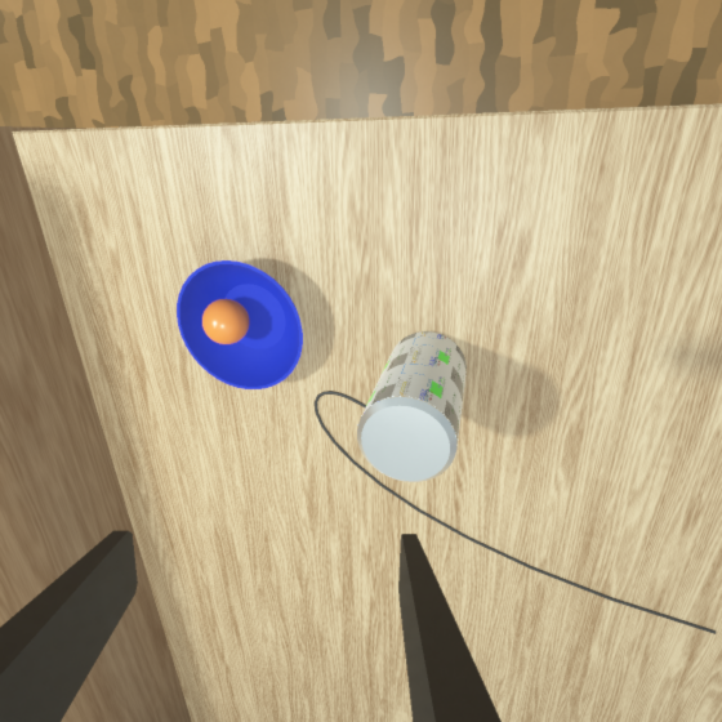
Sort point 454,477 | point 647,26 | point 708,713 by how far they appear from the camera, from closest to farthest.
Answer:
point 454,477, point 708,713, point 647,26

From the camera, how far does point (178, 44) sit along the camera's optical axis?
117.3 centimetres

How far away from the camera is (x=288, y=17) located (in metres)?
1.088

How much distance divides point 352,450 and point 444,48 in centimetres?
98.3

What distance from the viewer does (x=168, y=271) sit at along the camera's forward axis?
0.437m

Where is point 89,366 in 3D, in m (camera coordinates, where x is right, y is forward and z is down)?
(-0.296, 0.513, 0.006)

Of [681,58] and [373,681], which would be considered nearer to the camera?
[373,681]

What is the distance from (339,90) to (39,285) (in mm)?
840

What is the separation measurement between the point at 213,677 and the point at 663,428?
722mm

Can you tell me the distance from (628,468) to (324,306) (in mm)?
298

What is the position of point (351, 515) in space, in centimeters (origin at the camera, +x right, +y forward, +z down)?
(-1.0, 50.8, 16.6)

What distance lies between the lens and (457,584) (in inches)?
20.15

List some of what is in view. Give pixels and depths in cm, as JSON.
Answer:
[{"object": "bowl", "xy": [266, 331], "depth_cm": 43.3}, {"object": "ball", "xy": [226, 321], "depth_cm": 39.4}, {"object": "can", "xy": [415, 409], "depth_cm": 29.1}]

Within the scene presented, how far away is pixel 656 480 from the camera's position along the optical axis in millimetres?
402

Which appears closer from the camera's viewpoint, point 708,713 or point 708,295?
point 708,295

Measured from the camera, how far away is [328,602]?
1.898 feet

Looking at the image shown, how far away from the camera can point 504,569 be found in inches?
19.13

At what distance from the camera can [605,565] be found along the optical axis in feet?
1.484
